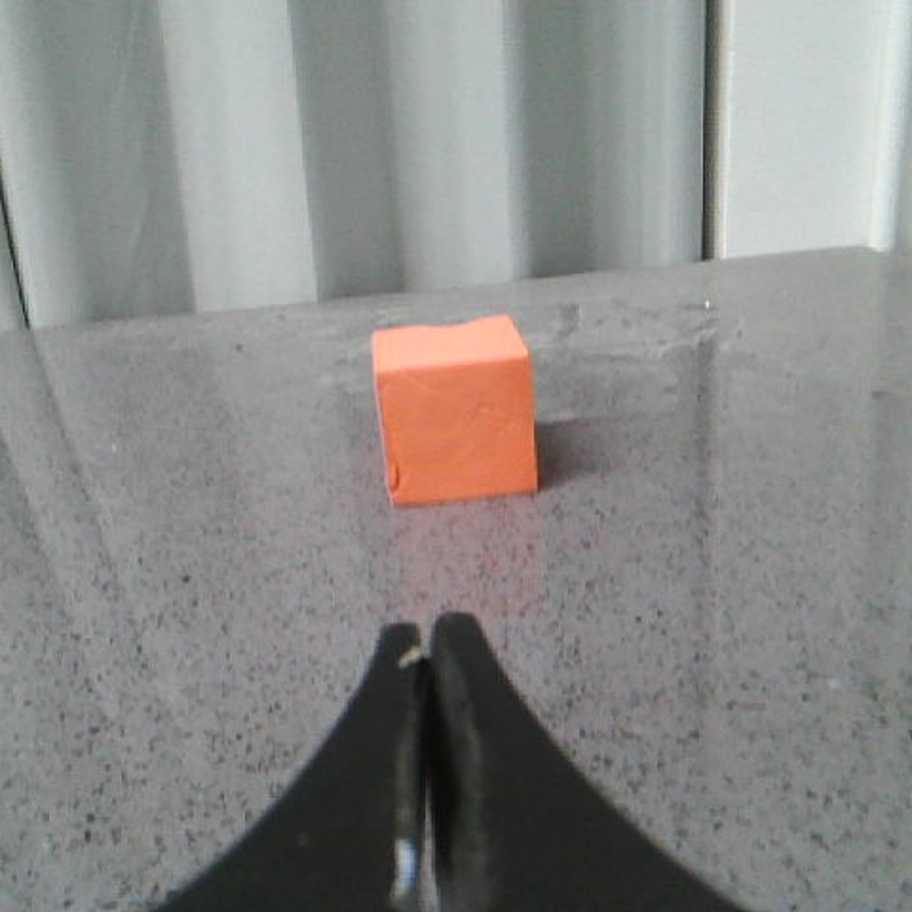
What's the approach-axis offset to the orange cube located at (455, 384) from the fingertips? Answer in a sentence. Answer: Along the gripper's pointing direction, the orange cube located at (455, 384) lies ahead of the fingertips by 24.1 centimetres.
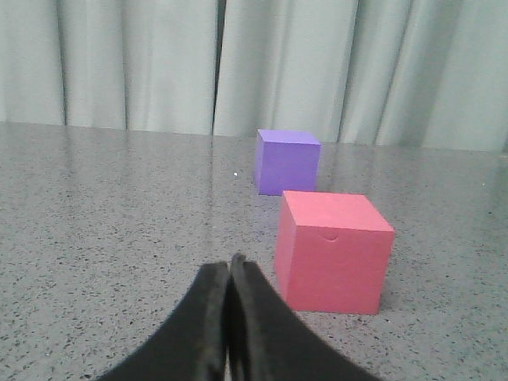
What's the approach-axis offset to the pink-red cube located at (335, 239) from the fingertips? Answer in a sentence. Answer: Along the gripper's pointing direction, the pink-red cube located at (335, 239) lies ahead of the fingertips by 13.8 centimetres.
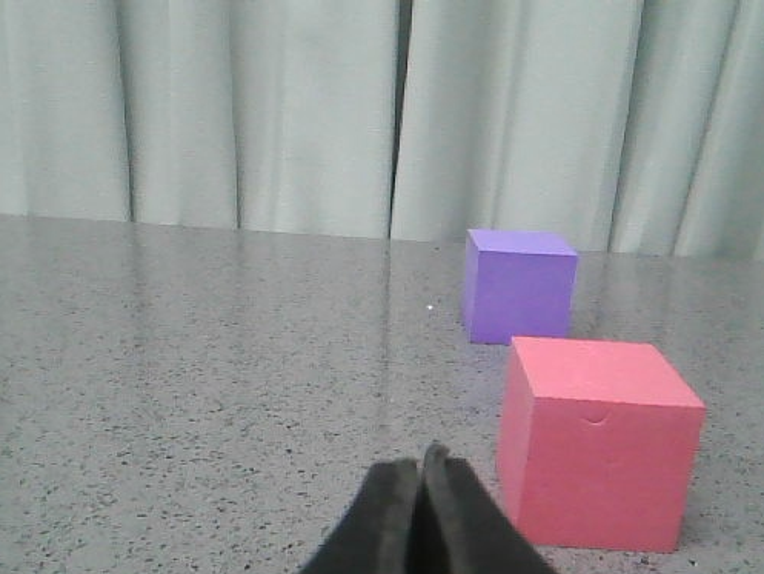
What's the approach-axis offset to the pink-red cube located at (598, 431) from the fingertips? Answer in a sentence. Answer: Along the gripper's pointing direction, the pink-red cube located at (598, 431) lies ahead of the fingertips by 13.9 centimetres.
